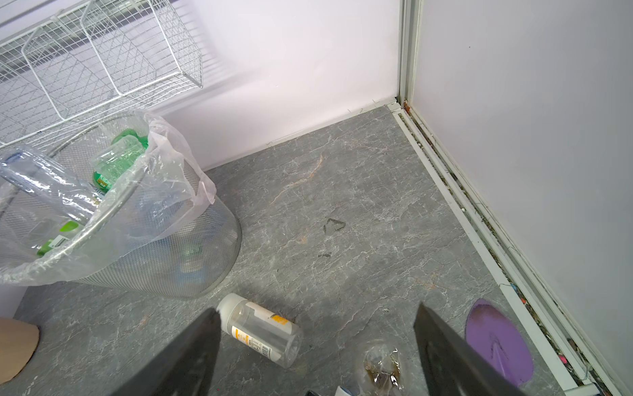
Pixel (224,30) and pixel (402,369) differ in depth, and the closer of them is pixel (402,369).
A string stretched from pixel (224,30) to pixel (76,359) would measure 72.7 cm.
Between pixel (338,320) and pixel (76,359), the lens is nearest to pixel (338,320).
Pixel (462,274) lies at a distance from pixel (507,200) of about 15.9 cm.
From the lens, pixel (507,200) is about 42.1 cm away.
